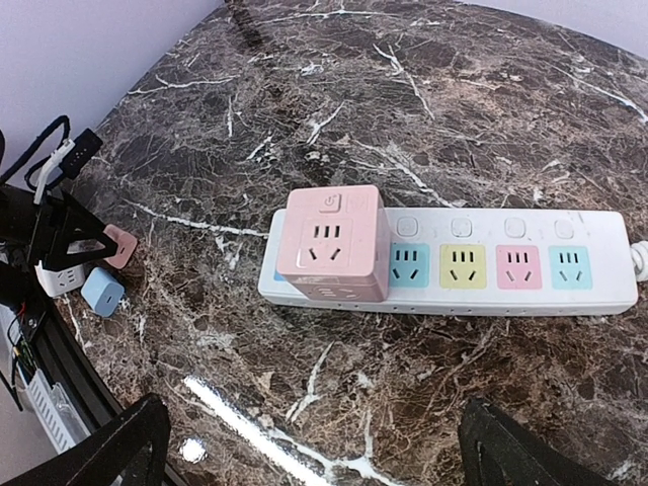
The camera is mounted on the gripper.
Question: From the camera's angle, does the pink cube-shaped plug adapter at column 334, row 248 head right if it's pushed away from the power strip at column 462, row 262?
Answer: no

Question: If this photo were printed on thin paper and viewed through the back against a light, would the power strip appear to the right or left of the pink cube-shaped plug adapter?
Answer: left

